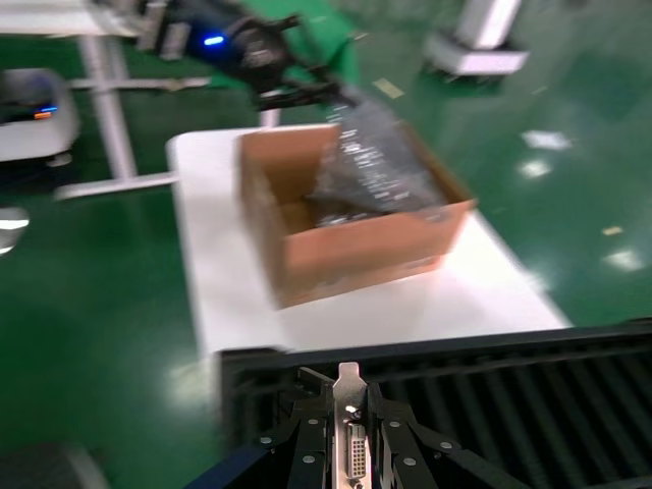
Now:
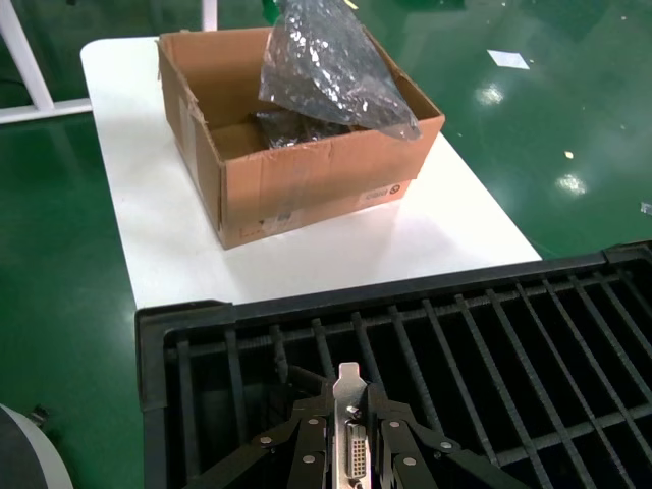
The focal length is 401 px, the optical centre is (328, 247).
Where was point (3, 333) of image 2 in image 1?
[72, 378]
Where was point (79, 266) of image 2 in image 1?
[142, 320]
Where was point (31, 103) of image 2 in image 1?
[115, 177]
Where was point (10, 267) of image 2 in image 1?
[84, 318]
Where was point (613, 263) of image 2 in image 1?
[632, 335]
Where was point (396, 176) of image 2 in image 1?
[431, 251]
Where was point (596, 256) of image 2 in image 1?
[619, 327]
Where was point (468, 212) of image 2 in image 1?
[498, 284]
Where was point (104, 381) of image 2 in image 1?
[153, 431]
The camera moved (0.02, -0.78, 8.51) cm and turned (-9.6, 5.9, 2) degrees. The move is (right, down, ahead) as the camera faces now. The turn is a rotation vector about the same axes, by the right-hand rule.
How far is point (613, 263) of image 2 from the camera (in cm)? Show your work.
Match in image 1: (632, 335)
Lens distortion: small
With the camera's turn undone = (632, 335) rotated by (9.6, -5.9, -2) degrees = (568, 254)
Disparity in x = 568 - 613 = -45 px
Pixels from centre = 568 - 328 = 240 px
Depth = (focal length × move right - pixels from centre × move ahead) / disparity = (401 × 0.02 - 240 × 8.51) / (-45) = (8.02 - 2042.4) / (-45) = -2034.38 / (-45) = 45.2 cm
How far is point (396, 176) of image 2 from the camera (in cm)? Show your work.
Match in image 1: (431, 251)
Lens distortion: small
With the camera's turn undone = (431, 251) rotated by (9.6, -5.9, -2) degrees = (388, 181)
Disparity in x = 388 - 396 = -8 px, too small to triangulate
Depth ≈ 59.2 cm
